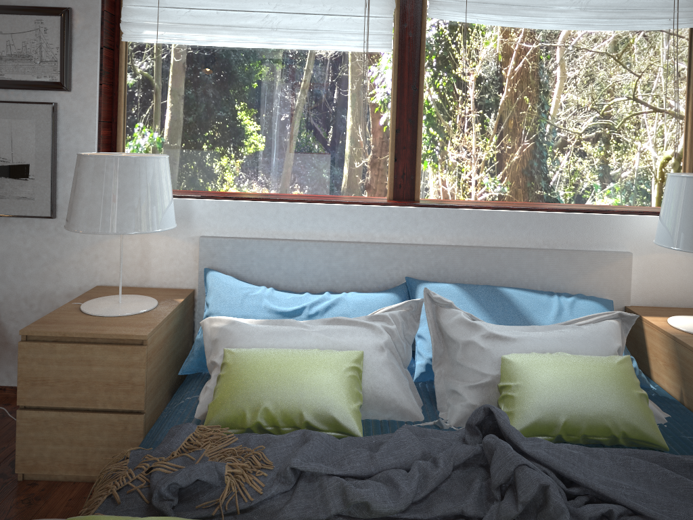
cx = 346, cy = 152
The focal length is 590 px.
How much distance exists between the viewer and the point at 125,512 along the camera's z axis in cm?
138

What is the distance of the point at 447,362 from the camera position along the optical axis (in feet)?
6.71

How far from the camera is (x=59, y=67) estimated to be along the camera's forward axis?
8.36ft

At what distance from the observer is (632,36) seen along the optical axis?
270 cm

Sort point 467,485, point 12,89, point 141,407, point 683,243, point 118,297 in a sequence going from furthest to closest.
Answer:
1. point 12,89
2. point 118,297
3. point 683,243
4. point 141,407
5. point 467,485

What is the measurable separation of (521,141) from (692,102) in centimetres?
79

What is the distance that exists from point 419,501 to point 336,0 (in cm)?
201

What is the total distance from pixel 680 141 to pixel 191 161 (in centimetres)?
225

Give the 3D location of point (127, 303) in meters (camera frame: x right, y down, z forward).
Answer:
(-0.84, 0.58, 2.27)

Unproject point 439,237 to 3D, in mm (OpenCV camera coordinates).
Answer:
(407, 373, 2585)

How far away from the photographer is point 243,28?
8.76ft

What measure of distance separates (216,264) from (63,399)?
78cm

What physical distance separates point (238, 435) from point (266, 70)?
159 centimetres

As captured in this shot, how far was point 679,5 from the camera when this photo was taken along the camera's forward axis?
2.64 metres

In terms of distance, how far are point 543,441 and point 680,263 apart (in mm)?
1486

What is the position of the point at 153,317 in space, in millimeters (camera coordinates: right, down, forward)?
(-704, 601, 2160)

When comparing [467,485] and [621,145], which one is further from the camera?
[621,145]

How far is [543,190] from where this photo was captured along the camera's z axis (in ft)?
8.91

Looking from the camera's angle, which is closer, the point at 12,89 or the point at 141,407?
the point at 141,407

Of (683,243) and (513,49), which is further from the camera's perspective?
(513,49)

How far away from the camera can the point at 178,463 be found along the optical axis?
1.49 metres

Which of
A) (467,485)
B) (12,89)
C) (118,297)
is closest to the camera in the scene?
(467,485)

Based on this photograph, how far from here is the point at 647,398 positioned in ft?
5.99
